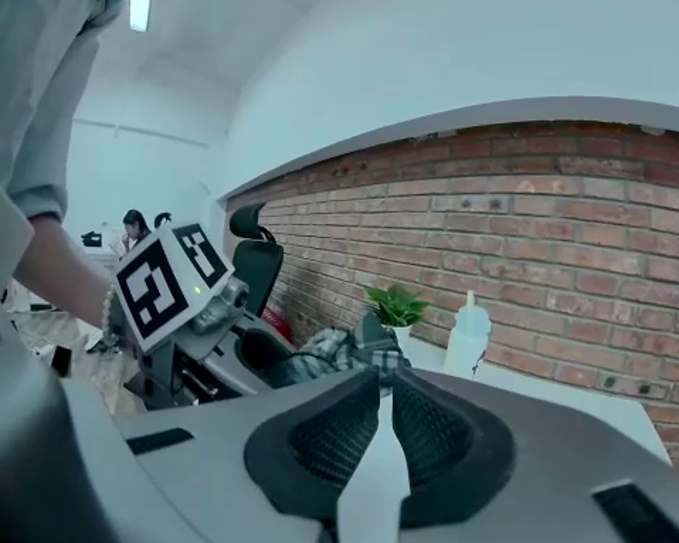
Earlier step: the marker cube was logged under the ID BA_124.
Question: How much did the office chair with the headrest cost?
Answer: I can't tell what the chair cost from a photo.

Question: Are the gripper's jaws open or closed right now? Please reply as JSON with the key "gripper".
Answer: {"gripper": "closed"}

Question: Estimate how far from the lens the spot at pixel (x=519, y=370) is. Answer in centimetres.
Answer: 43.5 cm

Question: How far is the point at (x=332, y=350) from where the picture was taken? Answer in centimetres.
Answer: 18.0 cm

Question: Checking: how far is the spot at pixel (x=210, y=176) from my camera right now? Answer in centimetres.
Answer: 285.0 cm

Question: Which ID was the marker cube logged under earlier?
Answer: The marker cube was logged under the ID BA_124.

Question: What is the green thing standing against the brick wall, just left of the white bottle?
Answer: A potted plant

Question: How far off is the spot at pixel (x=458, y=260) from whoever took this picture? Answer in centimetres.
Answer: 57.8 cm

